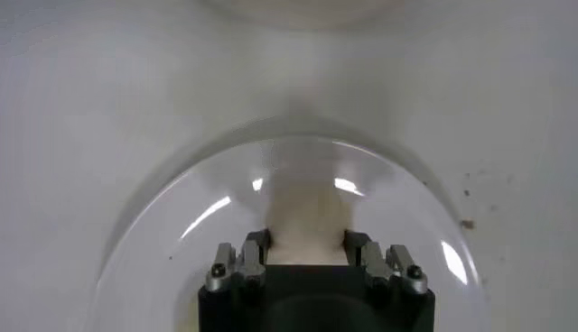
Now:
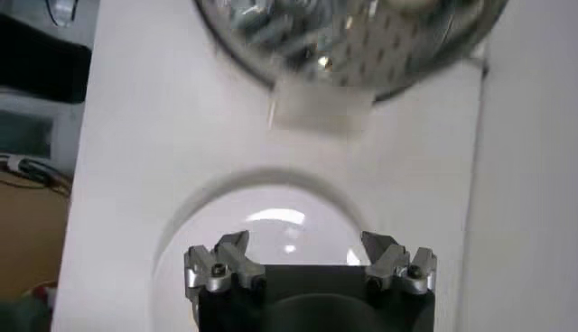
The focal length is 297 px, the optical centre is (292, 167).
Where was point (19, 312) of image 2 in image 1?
out of view
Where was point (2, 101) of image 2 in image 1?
out of view
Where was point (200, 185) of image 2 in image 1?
[157, 158]
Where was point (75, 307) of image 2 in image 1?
out of view
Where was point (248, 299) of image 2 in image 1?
on the gripper
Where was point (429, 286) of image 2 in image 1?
on the gripper
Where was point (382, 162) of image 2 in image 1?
[450, 81]
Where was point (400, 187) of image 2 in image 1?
[485, 117]
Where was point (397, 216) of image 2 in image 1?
[490, 165]
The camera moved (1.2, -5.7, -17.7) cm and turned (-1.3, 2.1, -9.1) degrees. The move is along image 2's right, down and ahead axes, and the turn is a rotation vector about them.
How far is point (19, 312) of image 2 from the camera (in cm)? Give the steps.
In image 1: out of view, so can't triangulate
Estimated depth ≈ 94.5 cm
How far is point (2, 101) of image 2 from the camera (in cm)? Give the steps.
In image 1: out of view, so can't triangulate
Estimated depth ≈ 82.8 cm
